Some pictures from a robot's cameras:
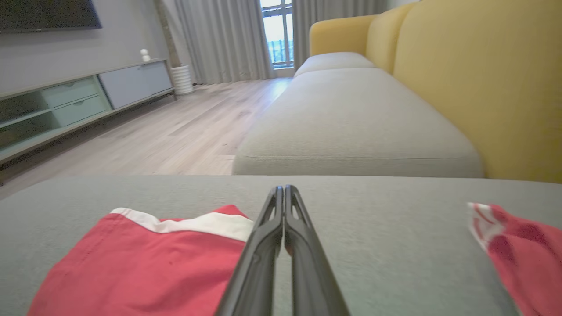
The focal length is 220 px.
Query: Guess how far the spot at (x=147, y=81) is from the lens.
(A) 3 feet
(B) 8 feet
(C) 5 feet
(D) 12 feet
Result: B
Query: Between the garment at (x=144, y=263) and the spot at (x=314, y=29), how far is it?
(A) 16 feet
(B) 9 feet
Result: B
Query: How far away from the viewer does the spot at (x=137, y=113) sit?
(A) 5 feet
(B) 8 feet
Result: B
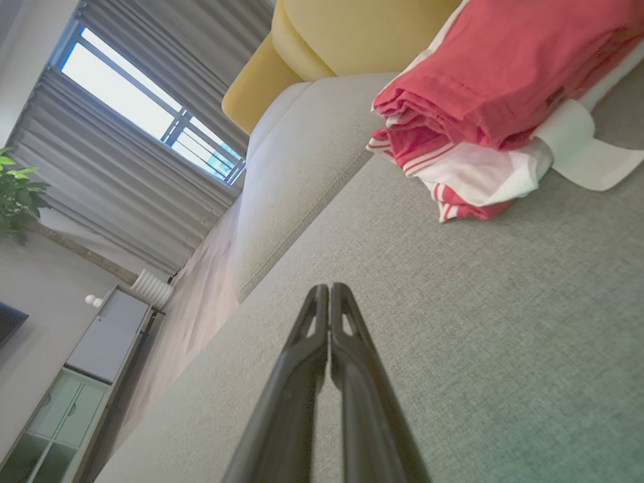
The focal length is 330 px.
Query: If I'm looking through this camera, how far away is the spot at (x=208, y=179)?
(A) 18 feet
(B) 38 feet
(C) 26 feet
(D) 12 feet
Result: D
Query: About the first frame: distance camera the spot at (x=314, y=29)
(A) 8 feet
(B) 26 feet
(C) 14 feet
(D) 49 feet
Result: A
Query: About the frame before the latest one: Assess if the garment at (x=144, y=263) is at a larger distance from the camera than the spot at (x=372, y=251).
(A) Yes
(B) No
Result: B
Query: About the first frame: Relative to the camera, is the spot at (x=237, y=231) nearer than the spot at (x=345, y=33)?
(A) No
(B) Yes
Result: B
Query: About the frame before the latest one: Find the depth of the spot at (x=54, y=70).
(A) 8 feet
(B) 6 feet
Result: B
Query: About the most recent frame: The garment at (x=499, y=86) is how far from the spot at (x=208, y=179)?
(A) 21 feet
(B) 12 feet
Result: B
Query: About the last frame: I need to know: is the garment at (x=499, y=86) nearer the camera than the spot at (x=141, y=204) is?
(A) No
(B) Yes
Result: B
